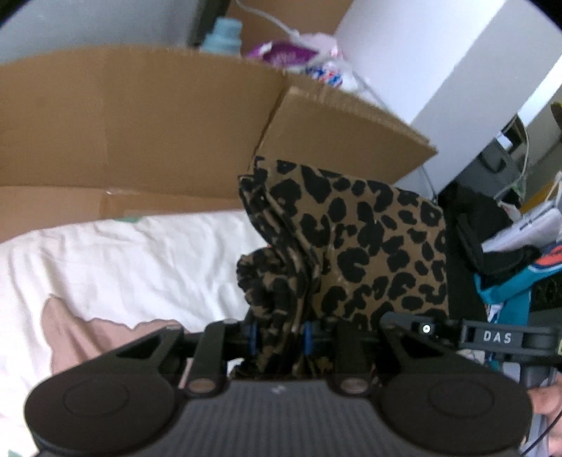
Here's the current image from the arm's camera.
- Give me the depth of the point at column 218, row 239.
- 343 millimetres.
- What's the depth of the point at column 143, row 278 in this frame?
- 281 millimetres.
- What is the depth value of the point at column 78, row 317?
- 222 millimetres.
